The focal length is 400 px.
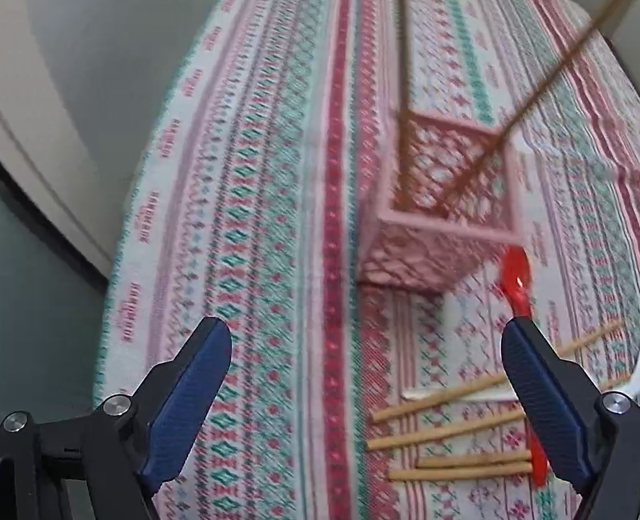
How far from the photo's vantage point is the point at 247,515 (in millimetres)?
211

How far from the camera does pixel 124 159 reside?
24.53 inches

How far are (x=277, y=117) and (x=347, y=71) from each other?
97 millimetres

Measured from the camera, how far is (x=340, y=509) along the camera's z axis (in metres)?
0.217

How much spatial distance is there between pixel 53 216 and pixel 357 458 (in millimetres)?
275

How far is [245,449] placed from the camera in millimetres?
228

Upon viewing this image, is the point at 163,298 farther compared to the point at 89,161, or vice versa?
the point at 89,161

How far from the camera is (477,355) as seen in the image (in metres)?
0.264

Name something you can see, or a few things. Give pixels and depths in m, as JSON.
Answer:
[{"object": "loose bamboo chopsticks", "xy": [448, 429], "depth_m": 0.238}, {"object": "pink lattice plastic holder", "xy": [446, 225], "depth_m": 0.185}, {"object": "striped patterned tablecloth", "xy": [284, 232], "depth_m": 0.286}]

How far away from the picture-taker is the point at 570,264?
0.297 meters

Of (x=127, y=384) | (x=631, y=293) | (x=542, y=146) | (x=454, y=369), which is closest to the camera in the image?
(x=127, y=384)

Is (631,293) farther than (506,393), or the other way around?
(631,293)

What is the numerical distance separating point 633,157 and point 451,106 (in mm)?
249

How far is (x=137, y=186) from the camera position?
0.287 metres

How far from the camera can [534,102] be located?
0.601 ft

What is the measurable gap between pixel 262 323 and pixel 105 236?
0.205 meters

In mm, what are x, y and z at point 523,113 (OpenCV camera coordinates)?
(111, -80, 190)

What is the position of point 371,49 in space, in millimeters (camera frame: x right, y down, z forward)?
(51, -221, 380)
